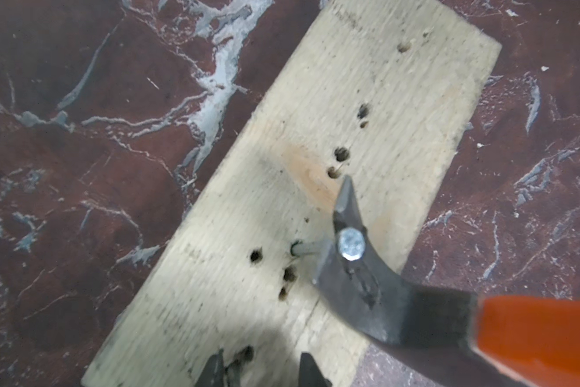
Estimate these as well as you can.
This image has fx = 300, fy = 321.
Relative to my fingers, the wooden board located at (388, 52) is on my right.
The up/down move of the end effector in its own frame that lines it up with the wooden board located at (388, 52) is 8.3 cm up.
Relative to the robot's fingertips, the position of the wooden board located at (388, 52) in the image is higher.
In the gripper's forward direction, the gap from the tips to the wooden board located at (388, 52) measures 8.1 cm.
